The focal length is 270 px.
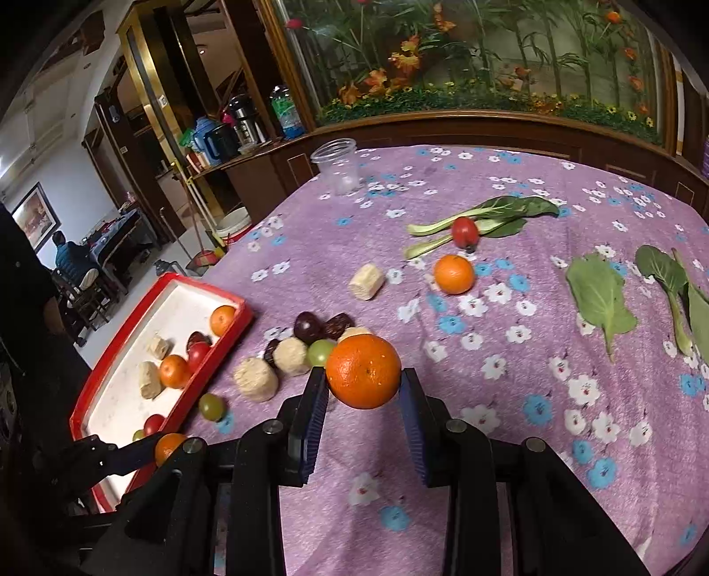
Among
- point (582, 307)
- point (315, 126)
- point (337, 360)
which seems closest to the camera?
point (337, 360)

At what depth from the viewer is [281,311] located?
0.282 meters

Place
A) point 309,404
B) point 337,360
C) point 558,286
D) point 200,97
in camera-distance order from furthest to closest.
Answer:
point 200,97, point 558,286, point 337,360, point 309,404

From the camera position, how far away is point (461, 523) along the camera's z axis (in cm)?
4.2

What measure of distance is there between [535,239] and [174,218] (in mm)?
3893

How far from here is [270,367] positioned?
0.746 ft

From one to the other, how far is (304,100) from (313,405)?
1.476m

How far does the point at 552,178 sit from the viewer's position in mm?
337

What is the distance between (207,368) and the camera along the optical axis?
0.226 meters

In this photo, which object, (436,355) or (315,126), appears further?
(315,126)

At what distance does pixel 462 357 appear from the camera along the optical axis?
0.194 m

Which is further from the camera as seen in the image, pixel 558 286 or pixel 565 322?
pixel 558 286

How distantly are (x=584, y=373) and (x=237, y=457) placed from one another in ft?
0.717

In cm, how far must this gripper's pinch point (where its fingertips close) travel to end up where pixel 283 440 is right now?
6.1

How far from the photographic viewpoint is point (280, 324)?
0.881ft

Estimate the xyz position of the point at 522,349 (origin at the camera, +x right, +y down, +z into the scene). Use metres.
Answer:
(0.122, 0.034, 0.181)

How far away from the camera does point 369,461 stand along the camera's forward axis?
0.519ft

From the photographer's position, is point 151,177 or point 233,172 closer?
point 233,172

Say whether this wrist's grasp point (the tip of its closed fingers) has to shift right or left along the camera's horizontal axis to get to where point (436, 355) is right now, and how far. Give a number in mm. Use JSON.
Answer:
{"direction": "right", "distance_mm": 56}

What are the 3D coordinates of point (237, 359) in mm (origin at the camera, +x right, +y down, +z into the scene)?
(-124, 54, 250)

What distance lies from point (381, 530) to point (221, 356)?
0.689 feet

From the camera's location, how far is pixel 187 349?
0.813ft

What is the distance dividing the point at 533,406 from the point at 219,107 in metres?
2.311

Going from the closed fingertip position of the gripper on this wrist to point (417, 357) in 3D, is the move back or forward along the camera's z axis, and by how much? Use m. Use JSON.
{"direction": "forward", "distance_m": 0.070}

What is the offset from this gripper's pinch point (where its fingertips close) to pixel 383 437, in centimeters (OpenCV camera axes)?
(1.4, 5.2, 3.8)

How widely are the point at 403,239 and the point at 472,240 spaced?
0.085 metres

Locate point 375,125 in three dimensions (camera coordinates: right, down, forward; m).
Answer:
(0.064, -0.817, 1.046)
